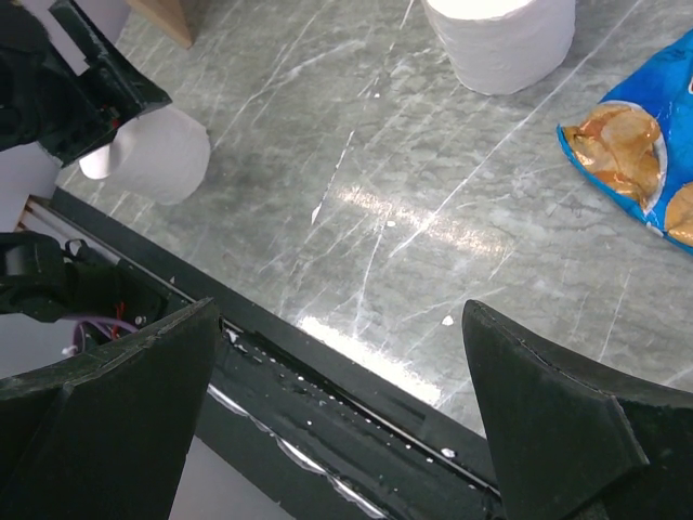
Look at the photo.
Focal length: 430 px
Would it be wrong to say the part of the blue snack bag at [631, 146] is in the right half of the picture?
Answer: no
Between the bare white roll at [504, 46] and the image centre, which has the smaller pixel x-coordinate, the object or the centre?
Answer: the centre
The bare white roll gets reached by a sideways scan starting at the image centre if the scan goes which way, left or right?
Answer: right
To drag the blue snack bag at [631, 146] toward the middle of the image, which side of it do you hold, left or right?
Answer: left
